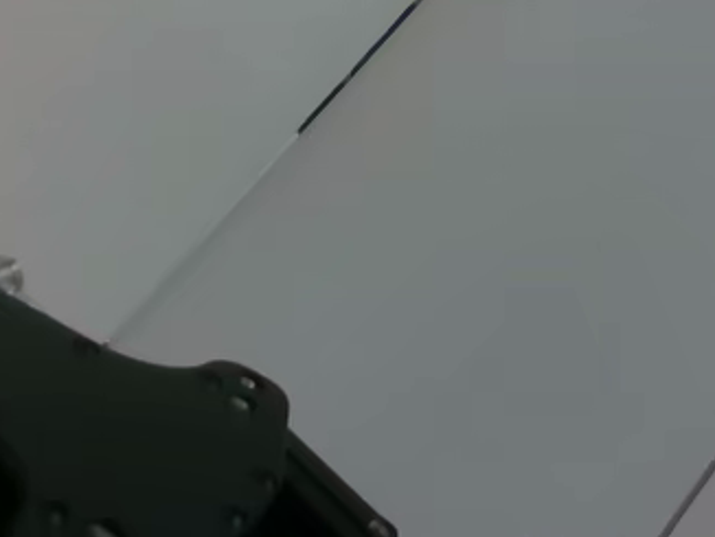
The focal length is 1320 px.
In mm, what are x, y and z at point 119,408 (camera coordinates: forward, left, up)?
(207, 36, -21)

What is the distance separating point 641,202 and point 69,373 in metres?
0.552

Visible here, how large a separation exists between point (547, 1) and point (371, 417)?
0.314 m

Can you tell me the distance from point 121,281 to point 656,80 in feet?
1.186

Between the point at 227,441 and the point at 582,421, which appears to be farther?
the point at 582,421

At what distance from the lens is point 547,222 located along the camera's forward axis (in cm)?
74.8

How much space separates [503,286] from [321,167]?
19.3cm

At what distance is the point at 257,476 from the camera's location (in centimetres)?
20.6

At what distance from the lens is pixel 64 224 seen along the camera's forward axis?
0.832 meters

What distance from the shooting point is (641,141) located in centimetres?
74.8

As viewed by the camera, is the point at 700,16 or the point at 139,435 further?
the point at 700,16

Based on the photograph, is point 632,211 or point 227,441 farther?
point 632,211

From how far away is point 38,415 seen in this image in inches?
7.77

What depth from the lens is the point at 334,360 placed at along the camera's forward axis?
2.525 ft

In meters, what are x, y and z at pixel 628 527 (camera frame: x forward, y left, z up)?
(0.612, -0.125, -0.120)

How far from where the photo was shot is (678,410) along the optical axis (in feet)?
2.078

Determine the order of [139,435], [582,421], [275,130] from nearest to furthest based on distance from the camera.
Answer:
1. [139,435]
2. [582,421]
3. [275,130]

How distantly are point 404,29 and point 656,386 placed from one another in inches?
14.62

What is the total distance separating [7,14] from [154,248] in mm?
182

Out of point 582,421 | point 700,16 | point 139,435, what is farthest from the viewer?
point 700,16

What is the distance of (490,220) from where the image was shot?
77.3 centimetres

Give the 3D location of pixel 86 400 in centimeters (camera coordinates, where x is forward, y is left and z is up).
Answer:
(20.6, 4.1, -2.0)

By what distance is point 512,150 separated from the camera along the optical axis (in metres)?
0.797
